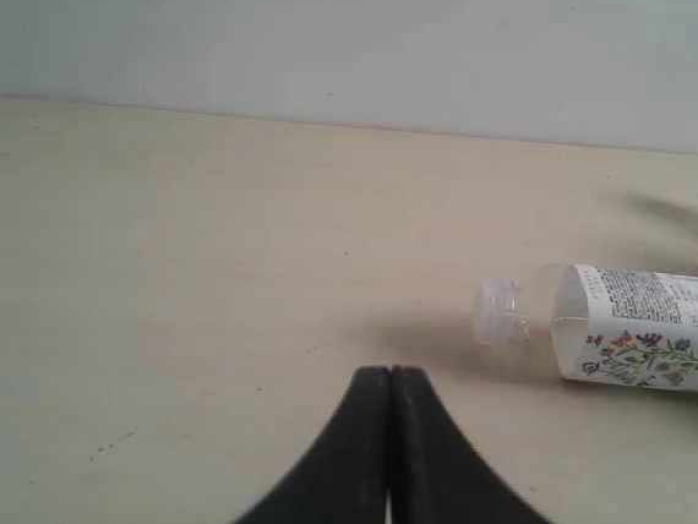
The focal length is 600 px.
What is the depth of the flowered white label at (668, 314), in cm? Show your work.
Physical size ≈ 6.9 cm
Endpoints: (661, 390), (673, 274)
Size in the image = sqrt((673 - 661)^2 + (390 - 274)^2) = 117 px
Distance from the camera = focal length * physical size / size in the image = 600 * 6.9 / 117 = 35.4 cm
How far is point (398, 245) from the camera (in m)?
0.479
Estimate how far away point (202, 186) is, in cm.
52.3
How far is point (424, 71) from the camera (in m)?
0.632
